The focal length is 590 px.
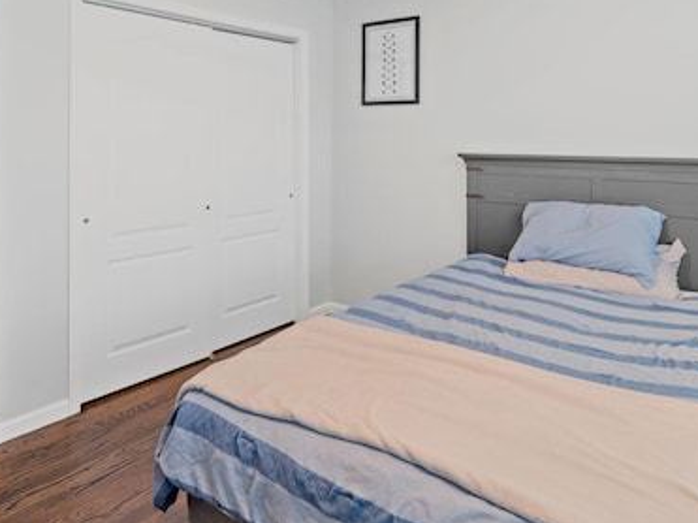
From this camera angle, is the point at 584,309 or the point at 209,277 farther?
the point at 209,277

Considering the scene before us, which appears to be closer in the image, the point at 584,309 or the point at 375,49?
the point at 584,309

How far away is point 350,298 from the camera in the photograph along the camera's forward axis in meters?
4.21

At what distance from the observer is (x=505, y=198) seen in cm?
323

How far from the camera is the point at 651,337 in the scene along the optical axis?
6.21 ft

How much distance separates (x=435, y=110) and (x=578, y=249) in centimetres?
138

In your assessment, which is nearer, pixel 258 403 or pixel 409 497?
pixel 409 497

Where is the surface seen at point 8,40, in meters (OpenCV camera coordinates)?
(-1.44, -0.95, 2.55)

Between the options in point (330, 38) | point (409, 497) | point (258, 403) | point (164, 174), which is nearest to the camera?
point (409, 497)

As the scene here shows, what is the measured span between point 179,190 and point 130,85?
24.1 inches

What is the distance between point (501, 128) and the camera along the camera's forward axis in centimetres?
326

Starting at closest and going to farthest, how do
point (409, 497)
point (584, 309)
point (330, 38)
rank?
point (409, 497) < point (584, 309) < point (330, 38)

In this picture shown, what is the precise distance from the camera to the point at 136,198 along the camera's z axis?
3.14 m

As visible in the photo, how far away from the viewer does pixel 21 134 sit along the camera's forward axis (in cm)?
265

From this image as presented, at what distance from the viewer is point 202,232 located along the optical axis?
3.49 m

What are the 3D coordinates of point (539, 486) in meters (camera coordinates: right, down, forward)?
(0.37, 0.43, 1.15)

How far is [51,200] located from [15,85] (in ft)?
1.71

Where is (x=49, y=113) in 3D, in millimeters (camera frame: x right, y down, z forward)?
(-1349, -679, 2730)

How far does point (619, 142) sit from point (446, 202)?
1.07 metres

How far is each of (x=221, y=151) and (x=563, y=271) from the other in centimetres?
207

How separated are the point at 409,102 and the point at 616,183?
54.8 inches

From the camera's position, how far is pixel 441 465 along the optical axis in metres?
1.24

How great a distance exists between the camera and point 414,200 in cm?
372
